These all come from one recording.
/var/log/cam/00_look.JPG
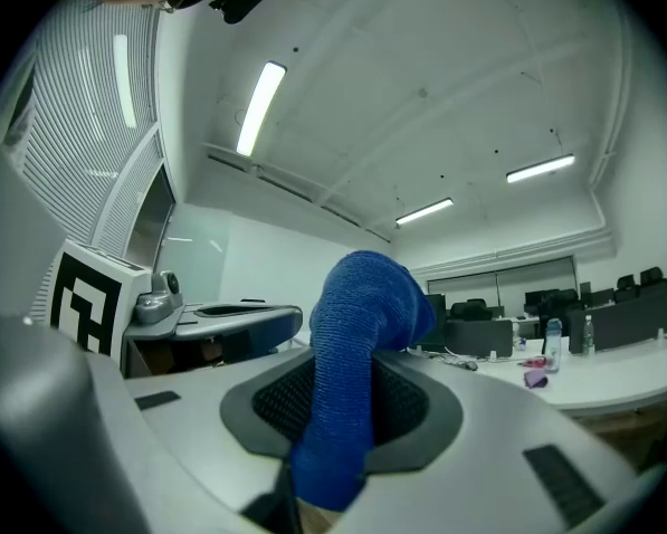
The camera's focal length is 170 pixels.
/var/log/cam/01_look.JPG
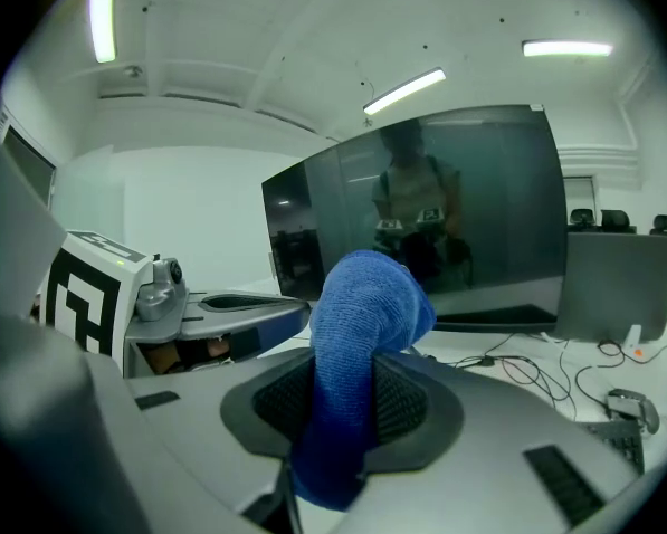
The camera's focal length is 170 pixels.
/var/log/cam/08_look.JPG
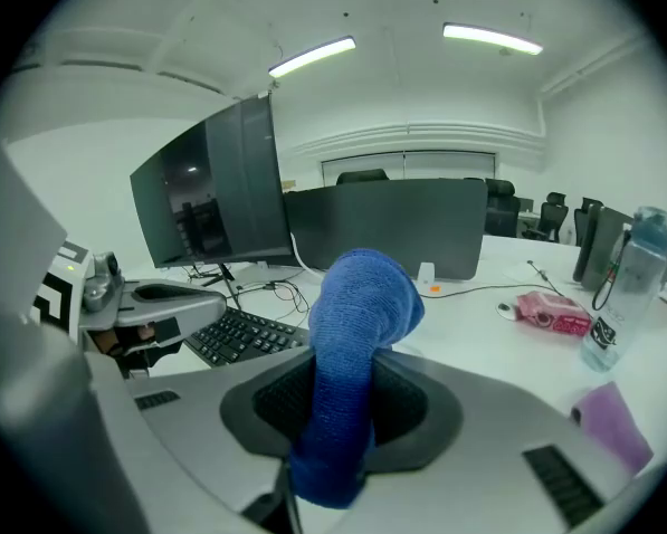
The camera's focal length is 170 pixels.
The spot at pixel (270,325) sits 29 cm from the camera.
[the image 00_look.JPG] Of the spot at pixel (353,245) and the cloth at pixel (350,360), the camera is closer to the cloth at pixel (350,360).
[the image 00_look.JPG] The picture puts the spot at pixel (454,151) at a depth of 205 cm.
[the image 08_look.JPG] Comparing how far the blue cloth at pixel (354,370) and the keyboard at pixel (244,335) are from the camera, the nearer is the blue cloth.
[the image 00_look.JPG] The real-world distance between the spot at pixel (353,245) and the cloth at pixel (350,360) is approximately 426 cm.
